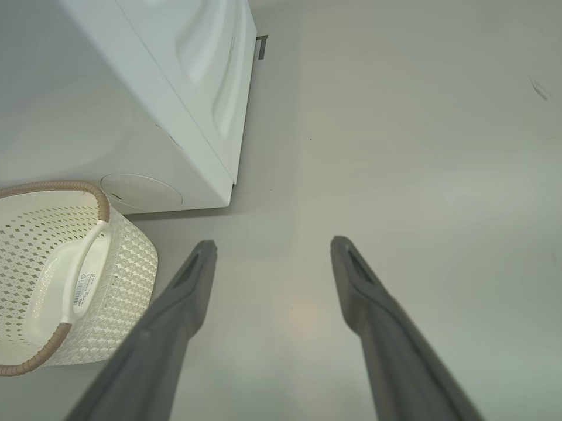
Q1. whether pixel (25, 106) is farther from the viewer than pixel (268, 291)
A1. No

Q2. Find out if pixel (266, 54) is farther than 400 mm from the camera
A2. Yes

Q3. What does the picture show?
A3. Two dark gripper fingers reach over a plain grey floor, with a white appliance and a cream woven-look basket with a brown rim at the left.

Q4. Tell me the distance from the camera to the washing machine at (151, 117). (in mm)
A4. Its depth is about 270 mm.

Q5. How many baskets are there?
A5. Just one.

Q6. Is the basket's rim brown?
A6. Yes, it is.

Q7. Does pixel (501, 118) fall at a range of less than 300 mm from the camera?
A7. No

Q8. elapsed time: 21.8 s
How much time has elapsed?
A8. 21.8 seconds have elapsed.

